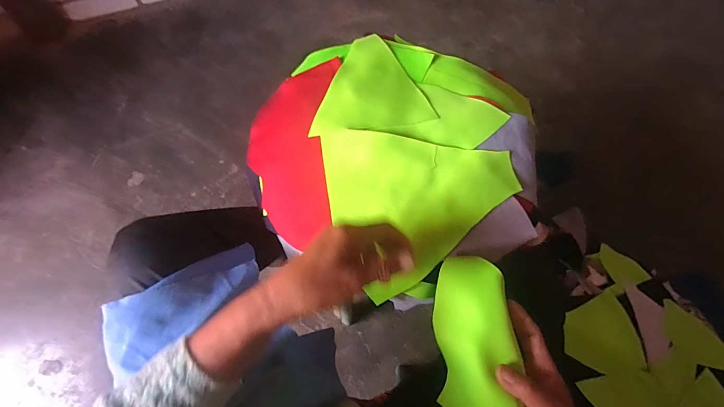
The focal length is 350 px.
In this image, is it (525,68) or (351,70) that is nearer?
(351,70)

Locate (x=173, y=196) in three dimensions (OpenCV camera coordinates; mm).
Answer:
(-456, -17, 860)

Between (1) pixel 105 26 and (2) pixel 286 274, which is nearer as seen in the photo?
(2) pixel 286 274

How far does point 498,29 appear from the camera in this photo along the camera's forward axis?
1029mm

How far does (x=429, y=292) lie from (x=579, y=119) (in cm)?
74.9

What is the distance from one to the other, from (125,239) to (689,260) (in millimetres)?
1412

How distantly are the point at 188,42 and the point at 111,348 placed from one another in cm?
91.6

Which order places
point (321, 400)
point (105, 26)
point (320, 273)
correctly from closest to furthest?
point (320, 273) < point (321, 400) < point (105, 26)

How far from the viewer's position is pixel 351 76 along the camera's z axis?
435 millimetres

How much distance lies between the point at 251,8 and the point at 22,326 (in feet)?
3.175

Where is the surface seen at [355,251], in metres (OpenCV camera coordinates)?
(-0.005, 0.038, 0.285)

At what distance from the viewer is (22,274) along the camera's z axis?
0.809 meters

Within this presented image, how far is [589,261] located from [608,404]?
25.8 cm

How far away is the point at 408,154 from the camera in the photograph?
1.309ft

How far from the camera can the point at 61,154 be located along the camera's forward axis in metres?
0.884

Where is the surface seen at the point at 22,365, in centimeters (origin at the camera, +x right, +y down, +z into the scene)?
(-73.0, 34.8, 76.1)

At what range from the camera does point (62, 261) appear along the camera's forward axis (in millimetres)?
796

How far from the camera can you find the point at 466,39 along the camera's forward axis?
102.5cm

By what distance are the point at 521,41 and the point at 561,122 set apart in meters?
0.279

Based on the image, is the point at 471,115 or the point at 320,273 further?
the point at 471,115

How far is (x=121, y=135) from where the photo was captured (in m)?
0.901

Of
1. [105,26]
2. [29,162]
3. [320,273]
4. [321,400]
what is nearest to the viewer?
[320,273]

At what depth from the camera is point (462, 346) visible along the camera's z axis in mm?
345
